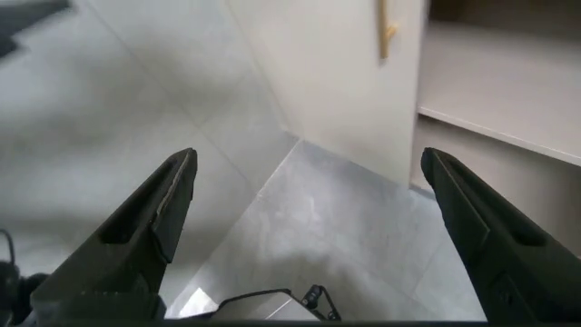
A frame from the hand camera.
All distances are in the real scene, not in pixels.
The distance separating the spot at pixel (353, 302) and the spot at pixel (351, 271) is roughly 8.3 centimeters.
The distance separating the spot at pixel (76, 36) and the spot at pixel (253, 153) is roughly 51.0 centimeters.
The distance separating the spot at pixel (363, 147) and the spot at pixel (499, 112) is roughly 25.8 centimeters.
